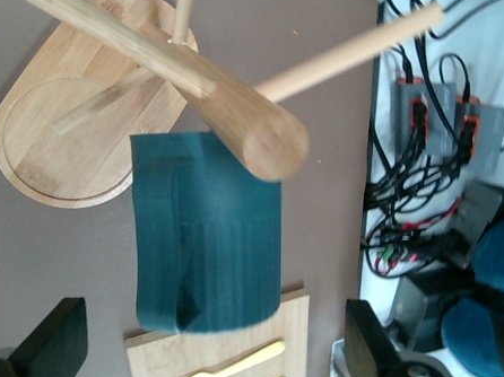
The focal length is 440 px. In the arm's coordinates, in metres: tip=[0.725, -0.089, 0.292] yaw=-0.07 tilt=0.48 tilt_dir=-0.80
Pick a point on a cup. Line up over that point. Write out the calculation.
Cup: at (206, 234)
Going straight down, the gripper lands at: (187, 262)
Error right in the picture: about 0.010 m
Error up in the picture: about 0.011 m
Picture right, in the arm's axes = (cos(yaw), sin(yaw)) = (cos(-0.07), sin(-0.07)) = (0.998, -0.070)
Picture up, in the arm's axes = (-sin(yaw), cos(yaw)) = (0.070, 0.998)
Move = error right * picture right + error up * picture up = 0.010 * (0.998, -0.070) + 0.011 * (0.070, 0.998) = (0.011, 0.010) m
Goal = tip + move = (0.725, -0.089) + (0.011, 0.010) = (0.736, -0.079) m
Length of the move = sqrt(0.011^2 + 0.010^2) = 0.015 m
Lined up before moving (within 0.02 m)? 0.015 < 0.02, so yes
